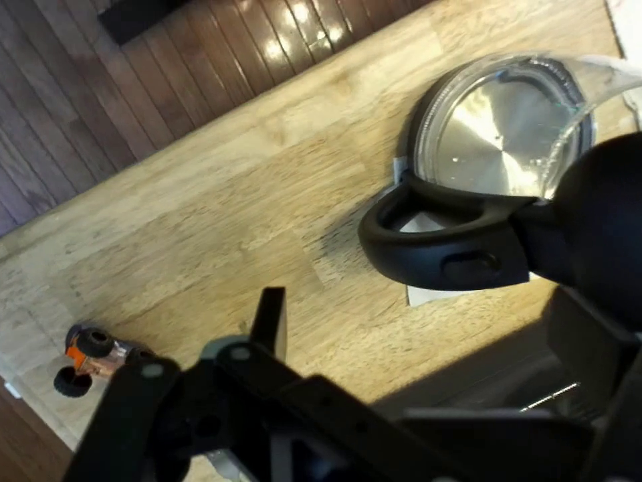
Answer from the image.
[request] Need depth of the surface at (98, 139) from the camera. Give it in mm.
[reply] I'd estimate 1237 mm.
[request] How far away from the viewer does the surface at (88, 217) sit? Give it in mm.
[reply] Estimated at 403 mm.
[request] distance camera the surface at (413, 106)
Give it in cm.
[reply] Roughly 41.4 cm from the viewpoint.
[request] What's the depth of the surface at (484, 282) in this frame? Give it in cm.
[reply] It's roughly 27.2 cm from the lens.
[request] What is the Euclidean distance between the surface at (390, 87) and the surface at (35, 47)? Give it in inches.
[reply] Best guess: 43.0 in.
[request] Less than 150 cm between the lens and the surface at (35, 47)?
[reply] yes
